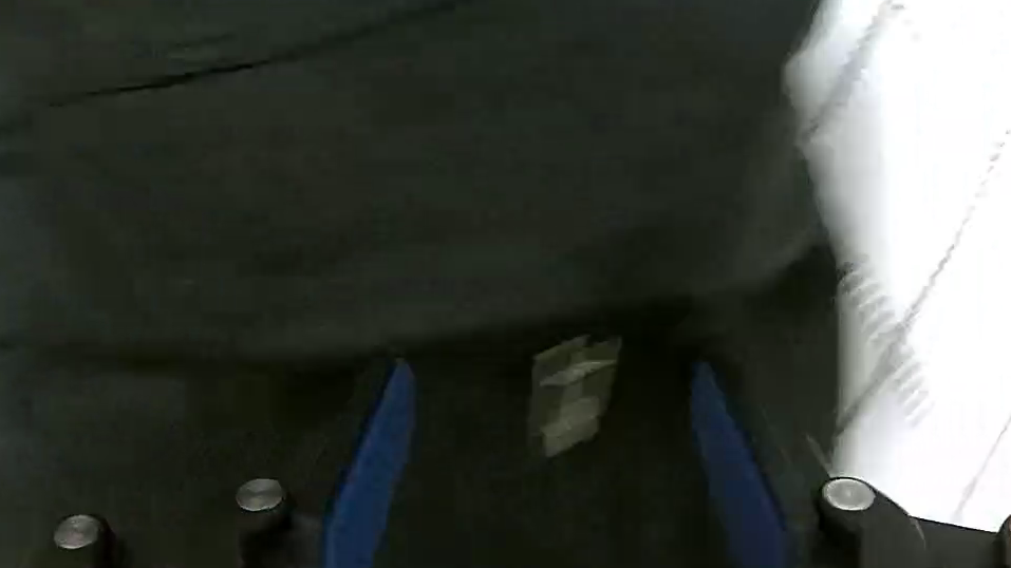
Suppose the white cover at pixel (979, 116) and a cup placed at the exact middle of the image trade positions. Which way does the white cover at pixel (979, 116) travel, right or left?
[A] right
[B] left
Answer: B
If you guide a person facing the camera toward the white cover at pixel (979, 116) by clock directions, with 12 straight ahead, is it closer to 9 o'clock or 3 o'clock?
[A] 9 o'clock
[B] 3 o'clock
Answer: A
